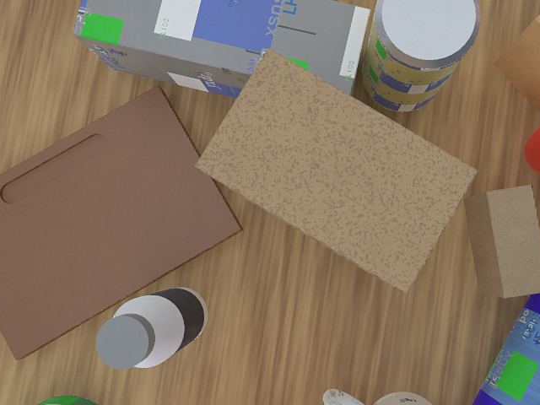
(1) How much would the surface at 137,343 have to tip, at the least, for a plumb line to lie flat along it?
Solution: About 90°
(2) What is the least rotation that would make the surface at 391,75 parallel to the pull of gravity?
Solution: About 0°
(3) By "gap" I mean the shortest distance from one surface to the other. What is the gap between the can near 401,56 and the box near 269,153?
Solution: About 51 mm
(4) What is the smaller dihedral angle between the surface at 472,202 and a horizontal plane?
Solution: About 90°
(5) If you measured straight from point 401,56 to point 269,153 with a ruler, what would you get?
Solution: About 121 mm
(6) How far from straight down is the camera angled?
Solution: About 7°
